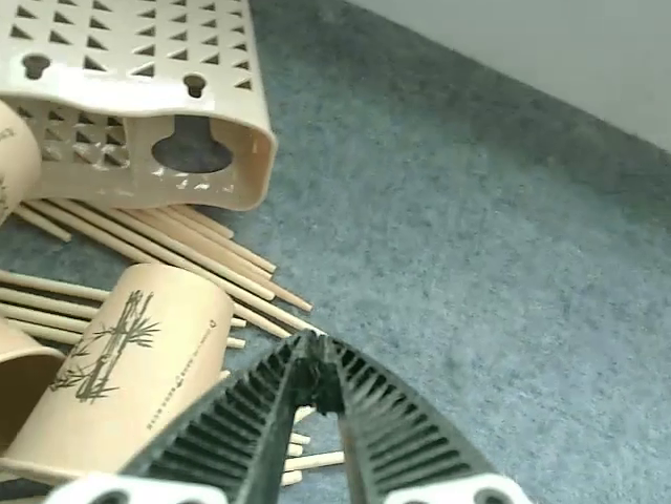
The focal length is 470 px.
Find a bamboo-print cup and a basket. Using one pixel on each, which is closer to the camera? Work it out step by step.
Bamboo-print cup: pixel (126, 362), depth ≈ 17.5 cm
Basket: pixel (136, 93), depth ≈ 21.3 cm
Depths: 17.5 < 21.3
Answer: bamboo-print cup
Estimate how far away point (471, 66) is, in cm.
43.3
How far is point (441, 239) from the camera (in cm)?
33.6
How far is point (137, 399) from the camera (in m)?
0.169
